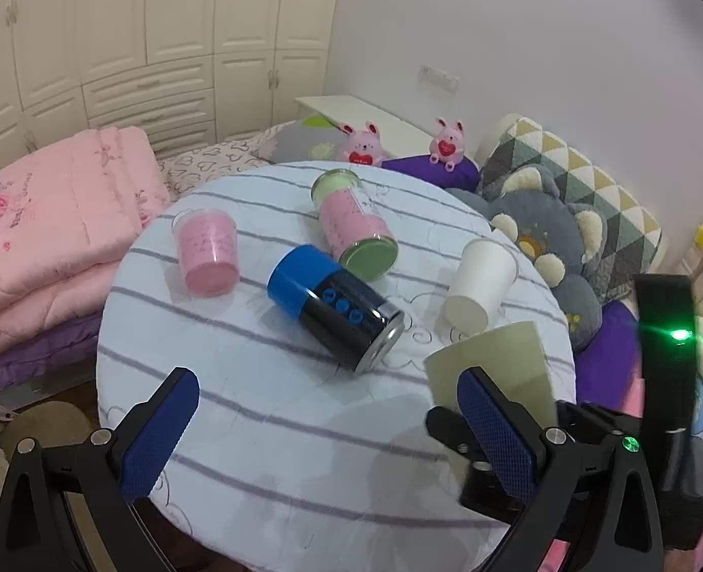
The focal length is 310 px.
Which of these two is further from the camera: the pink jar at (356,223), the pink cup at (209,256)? the pink jar
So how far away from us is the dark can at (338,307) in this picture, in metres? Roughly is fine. 0.24 m
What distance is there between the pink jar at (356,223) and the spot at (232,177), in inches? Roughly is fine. 9 in
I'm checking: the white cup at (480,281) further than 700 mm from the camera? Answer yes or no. no
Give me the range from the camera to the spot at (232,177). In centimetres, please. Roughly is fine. 42 cm
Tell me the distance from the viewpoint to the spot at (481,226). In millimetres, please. 455 mm
